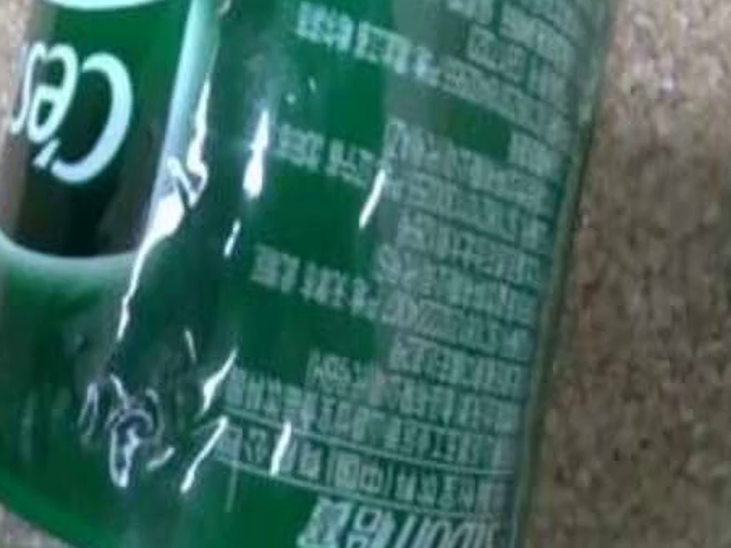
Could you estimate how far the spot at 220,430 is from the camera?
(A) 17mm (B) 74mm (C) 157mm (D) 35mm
(B) 74mm
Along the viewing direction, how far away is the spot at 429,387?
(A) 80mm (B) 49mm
(A) 80mm
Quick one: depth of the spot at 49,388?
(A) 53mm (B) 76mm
(B) 76mm
